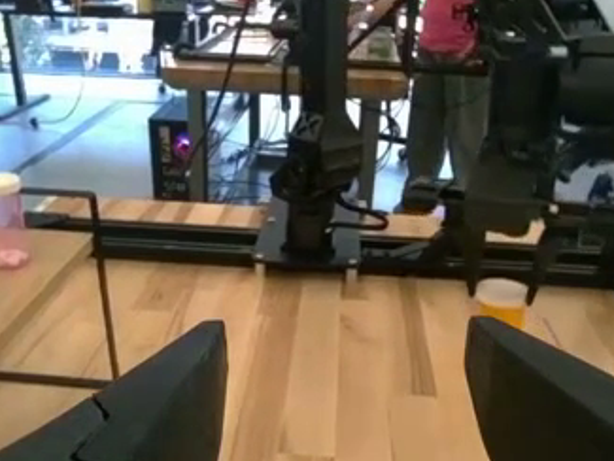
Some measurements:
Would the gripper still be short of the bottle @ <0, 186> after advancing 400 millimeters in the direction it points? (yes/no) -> no
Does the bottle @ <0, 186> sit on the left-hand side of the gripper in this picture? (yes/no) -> yes
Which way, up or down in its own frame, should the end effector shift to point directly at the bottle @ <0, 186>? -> down
